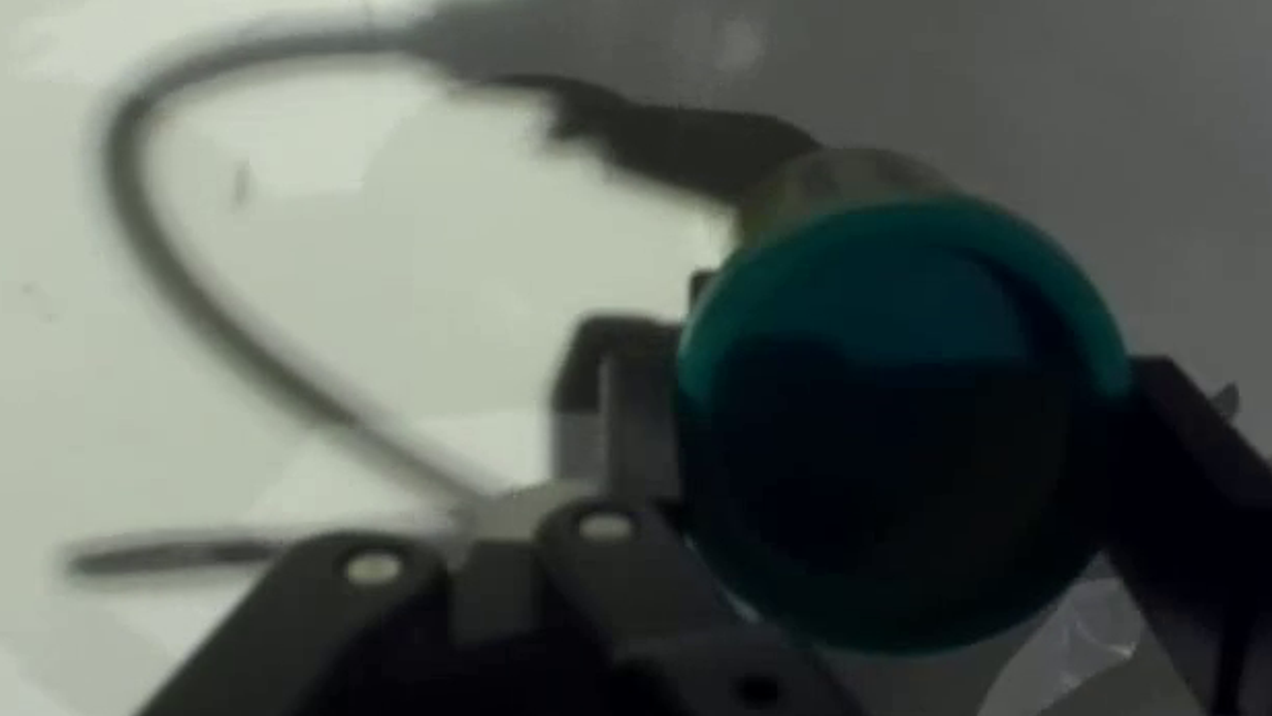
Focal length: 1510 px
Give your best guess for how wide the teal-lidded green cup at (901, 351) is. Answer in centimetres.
4.7cm
